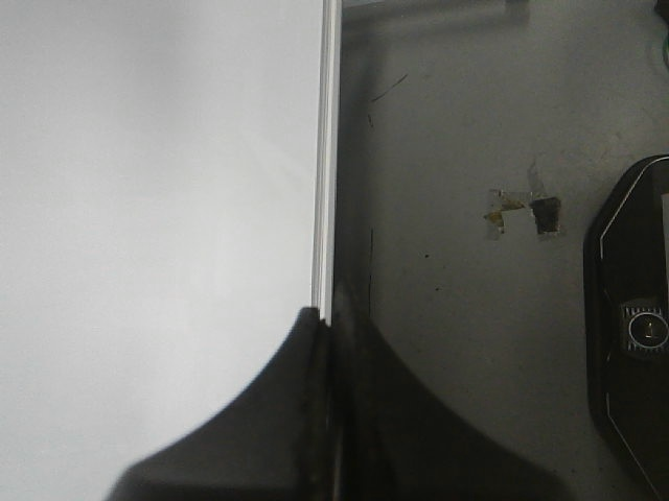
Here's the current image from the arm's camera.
From this vantage point, how far off is pixel column 642, row 205 in inches? Return JSON. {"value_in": 30.8}
Please tell me the depth of pixel column 329, row 199 as seen from the camera. In inches, please. Return JSON. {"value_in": 14.0}
Of pixel column 372, row 249 and pixel column 633, row 243, which is a longer way from the camera? Return JSON. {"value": "pixel column 372, row 249"}
How far from pixel column 642, row 205 is pixel column 633, row 243 in inches? Return JSON. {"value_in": 2.4}
